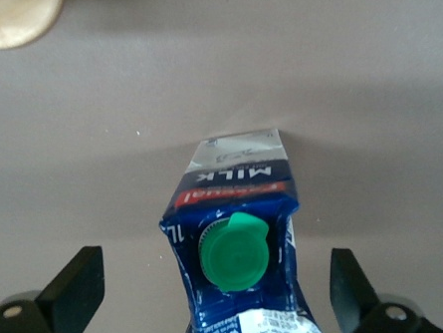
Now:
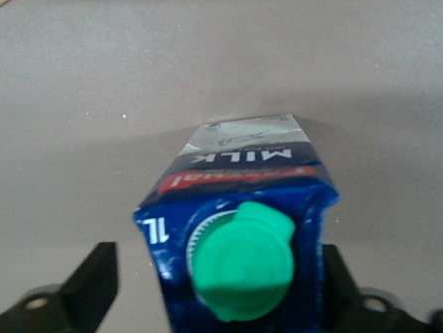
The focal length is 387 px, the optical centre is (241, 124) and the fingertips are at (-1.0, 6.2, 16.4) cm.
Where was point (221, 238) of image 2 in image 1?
[220, 238]
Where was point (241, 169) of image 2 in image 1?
[233, 186]
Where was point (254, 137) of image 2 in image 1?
[244, 153]
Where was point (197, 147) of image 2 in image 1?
[199, 164]
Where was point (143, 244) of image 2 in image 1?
[167, 243]
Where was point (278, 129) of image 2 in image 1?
[264, 145]
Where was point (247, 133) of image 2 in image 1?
[239, 149]
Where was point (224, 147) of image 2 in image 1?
[220, 164]
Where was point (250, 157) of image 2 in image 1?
[240, 174]
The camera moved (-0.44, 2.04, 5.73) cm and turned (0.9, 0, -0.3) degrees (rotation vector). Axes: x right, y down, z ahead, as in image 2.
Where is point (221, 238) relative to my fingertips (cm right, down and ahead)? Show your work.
In image 1: (220, 238)
Lens distortion: small
Without the rotation = (220, 238) rotated by (-0.9, 0, 0.3) degrees = (219, 245)
Disparity in y = 245 - 238 = 7 px, too small to triangulate
Estimated depth ~ 11.3 cm
Right of the camera = (x - centre x) * depth / focal length = (221 - 241) * 11.3 / 387 = -0.6 cm
Down from the camera = (y - centre y) * depth / focal length = (238 - 124) * 11.3 / 387 = 3.3 cm
Offset = (right, down, depth) - fingertips = (-0.6, 3.3, 11.3) - (-1.0, 6.2, 16.4) = (0.4, -2.9, -5.1) cm
Between the fingers? no
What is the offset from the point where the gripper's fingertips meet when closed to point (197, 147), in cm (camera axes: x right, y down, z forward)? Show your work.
In image 1: (199, 164)
Lens distortion: small
Without the rotation = (199, 164) rotated by (-0.9, 0, 0.3) degrees = (199, 170)
Disparity in y = 170 - 147 = 23 px
Pixels from centre = 170 - 124 = 46 px
Depth = (focal length * move down - pixels from centre * move ahead) / disparity = (387 * 2.04 - 46 * 5.73) / 23 = (789.48 - 263.58) / 23 = 525.9 / 23 = 22.9 cm
Right of the camera = (x - centre x) * depth / focal length = (197 - 241) * 22.9 / 387 = -2.6 cm
Down from the camera = (y - centre y) * depth / focal length = (147 - 124) * 22.9 / 387 = 1.4 cm
Offset = (right, down, depth) - fingertips = (-2.6, 1.4, 22.9) - (-1.0, 6.2, 16.4) = (-1.6, -4.8, 6.5) cm
Between the fingers? no
